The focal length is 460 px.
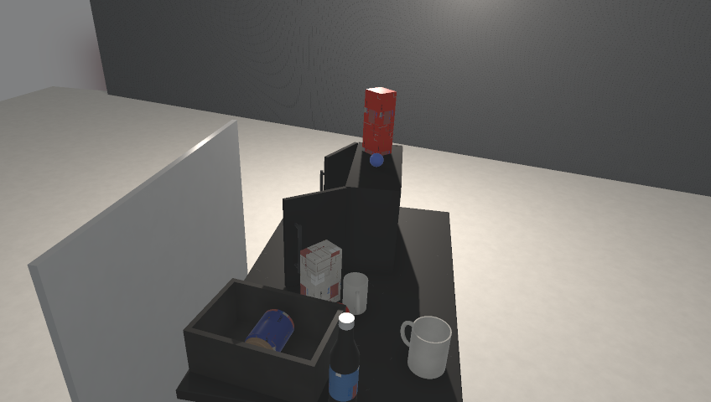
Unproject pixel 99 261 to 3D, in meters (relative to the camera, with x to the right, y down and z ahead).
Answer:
(-0.587, 0.139, 1.051)

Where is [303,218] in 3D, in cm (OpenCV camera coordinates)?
(-14.2, 4.6, 124.0)

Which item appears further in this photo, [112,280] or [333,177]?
[333,177]

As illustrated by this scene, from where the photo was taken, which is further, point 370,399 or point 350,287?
point 350,287

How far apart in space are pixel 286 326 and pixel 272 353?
14.9 cm

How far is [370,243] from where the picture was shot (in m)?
1.354

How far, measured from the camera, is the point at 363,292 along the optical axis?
1.202 m

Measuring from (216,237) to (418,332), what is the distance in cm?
91.8

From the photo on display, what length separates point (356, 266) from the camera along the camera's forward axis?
139.6 cm

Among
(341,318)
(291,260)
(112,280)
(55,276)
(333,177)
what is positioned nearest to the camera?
(341,318)

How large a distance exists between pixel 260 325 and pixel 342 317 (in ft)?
0.903

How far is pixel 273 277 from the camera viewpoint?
135.7cm

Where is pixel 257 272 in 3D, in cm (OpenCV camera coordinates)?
(-29.3, 21.5, 137.6)

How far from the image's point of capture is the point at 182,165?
4.539 feet

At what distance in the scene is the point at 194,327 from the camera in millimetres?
994

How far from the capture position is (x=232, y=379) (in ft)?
3.267

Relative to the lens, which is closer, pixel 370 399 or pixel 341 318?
pixel 341 318

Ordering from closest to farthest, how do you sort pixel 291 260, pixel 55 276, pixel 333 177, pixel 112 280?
1. pixel 55 276
2. pixel 112 280
3. pixel 291 260
4. pixel 333 177

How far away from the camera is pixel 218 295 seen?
3.561 ft

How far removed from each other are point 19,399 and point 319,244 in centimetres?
140.5

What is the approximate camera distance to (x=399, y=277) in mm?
1387

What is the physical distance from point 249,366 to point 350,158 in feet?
2.743

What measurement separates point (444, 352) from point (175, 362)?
92.2 cm
